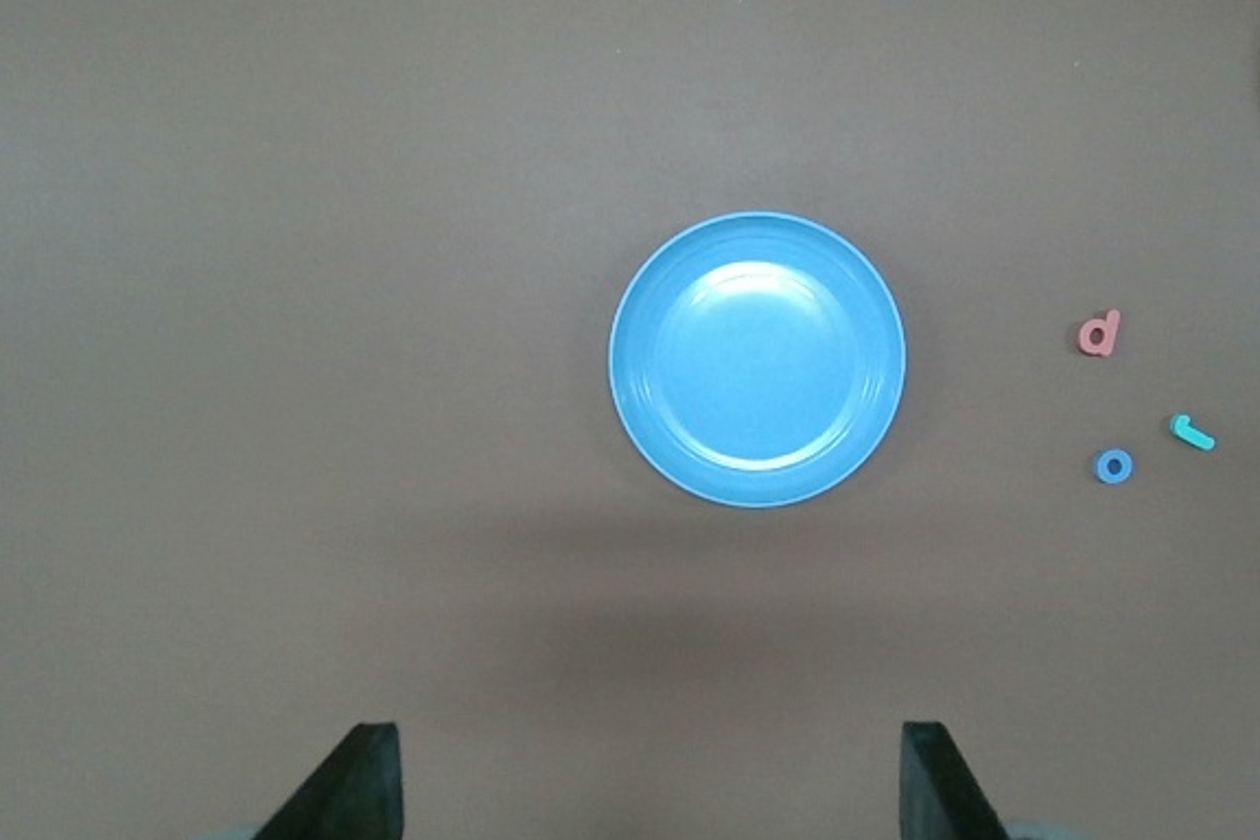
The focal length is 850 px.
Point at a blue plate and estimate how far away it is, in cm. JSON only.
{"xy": [755, 357], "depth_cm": 58.3}
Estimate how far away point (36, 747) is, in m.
0.624
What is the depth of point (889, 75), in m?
0.568
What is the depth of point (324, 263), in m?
0.583
